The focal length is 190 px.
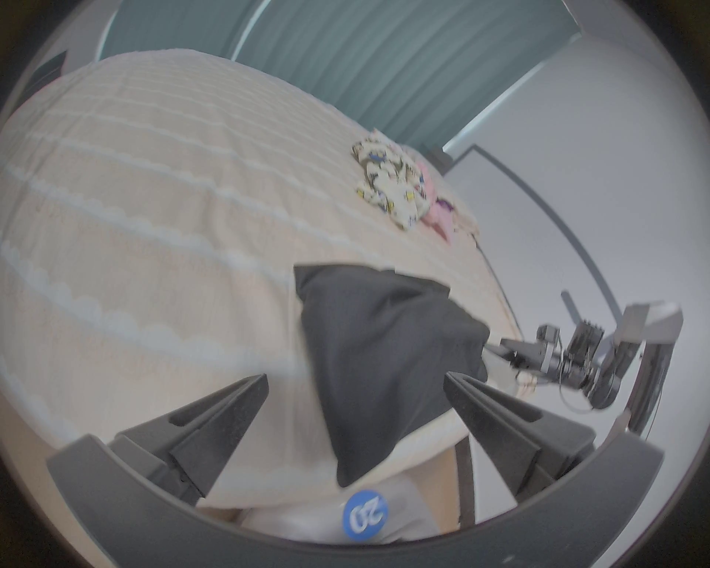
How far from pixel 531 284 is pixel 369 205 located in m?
0.835

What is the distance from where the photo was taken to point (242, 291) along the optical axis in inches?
5.21

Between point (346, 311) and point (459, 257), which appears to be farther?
point (459, 257)

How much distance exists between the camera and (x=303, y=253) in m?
0.191

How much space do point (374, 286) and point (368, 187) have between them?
0.281 meters

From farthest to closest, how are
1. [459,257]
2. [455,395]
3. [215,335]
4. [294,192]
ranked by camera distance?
[459,257] > [294,192] > [215,335] > [455,395]

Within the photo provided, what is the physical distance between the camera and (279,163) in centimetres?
24.4

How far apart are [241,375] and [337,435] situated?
0.078m

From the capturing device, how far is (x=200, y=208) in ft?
0.457

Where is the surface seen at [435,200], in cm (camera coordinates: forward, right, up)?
(53.9, 24.9, 26.1)

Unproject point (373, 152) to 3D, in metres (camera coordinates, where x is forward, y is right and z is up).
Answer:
(0.428, 0.047, 0.335)

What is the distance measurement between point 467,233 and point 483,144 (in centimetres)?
82.0

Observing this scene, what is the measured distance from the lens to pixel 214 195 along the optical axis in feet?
0.506

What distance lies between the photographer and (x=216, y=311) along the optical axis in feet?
0.373

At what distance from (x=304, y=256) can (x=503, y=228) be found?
1088 mm

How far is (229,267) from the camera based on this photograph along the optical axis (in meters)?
0.134

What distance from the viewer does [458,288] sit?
43.4 cm

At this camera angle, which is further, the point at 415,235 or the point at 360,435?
the point at 415,235

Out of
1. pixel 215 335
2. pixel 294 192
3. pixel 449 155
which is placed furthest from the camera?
pixel 449 155

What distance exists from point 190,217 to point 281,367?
0.147m

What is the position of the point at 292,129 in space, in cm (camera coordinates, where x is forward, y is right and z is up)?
(34.3, -13.8, 34.4)

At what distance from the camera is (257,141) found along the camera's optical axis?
0.242m
